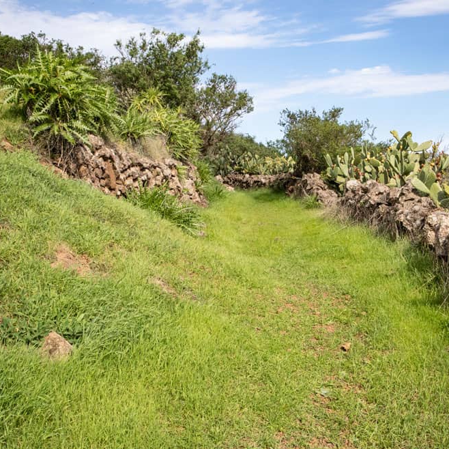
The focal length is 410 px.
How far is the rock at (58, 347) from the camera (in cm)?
335.5
